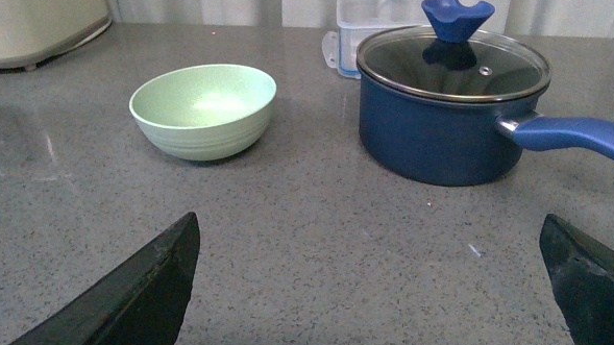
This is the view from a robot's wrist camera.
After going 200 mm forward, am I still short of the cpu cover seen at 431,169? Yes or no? not in this picture
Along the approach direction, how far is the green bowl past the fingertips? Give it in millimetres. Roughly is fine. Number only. 321
